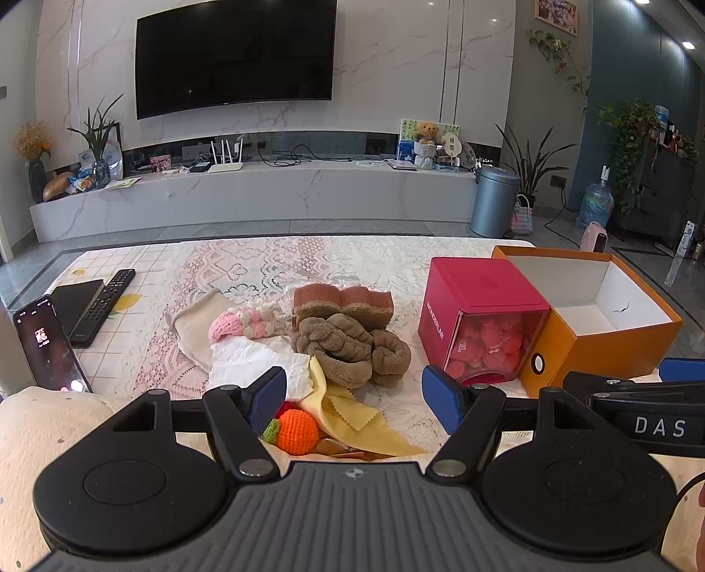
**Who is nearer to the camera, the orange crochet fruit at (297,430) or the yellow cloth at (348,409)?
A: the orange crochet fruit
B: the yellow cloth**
A

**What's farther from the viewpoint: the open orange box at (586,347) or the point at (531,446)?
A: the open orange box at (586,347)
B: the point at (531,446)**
A

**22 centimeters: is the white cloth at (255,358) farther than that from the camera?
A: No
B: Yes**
B

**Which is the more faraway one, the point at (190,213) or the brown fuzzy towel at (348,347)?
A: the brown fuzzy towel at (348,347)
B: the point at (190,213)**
B

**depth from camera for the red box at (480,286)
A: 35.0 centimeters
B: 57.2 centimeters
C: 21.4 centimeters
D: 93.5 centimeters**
A

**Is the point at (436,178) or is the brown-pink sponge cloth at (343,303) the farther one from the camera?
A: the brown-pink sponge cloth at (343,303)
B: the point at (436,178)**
B

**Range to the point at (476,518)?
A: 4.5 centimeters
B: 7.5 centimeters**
A

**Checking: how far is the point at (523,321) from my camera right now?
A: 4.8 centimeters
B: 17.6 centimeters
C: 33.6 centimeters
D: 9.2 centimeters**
C

